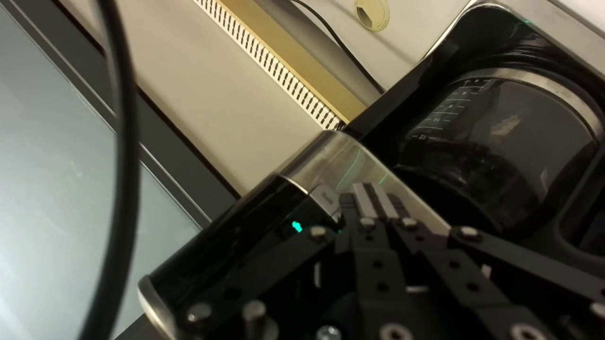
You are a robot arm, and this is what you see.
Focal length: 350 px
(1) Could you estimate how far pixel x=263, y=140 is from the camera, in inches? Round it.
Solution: 24 inches
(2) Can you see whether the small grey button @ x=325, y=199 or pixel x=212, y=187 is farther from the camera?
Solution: pixel x=212, y=187
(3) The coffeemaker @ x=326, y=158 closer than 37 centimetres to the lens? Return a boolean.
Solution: true
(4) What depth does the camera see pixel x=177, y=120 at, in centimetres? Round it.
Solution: 59 centimetres
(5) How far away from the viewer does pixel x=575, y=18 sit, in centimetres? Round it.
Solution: 27 centimetres
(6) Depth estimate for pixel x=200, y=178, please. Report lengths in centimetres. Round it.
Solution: 56 centimetres
